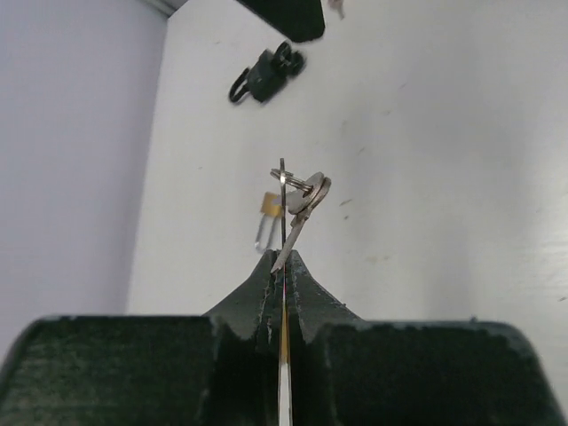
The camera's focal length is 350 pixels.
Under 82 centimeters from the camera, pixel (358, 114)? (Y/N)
Y.
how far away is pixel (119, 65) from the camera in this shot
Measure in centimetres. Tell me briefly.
Roughly 70.2 centimeters.
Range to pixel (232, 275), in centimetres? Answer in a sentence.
It's roughly 45.9 centimeters from the lens.
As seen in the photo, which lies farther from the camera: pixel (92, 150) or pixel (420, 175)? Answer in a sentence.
The farther one is pixel (92, 150).
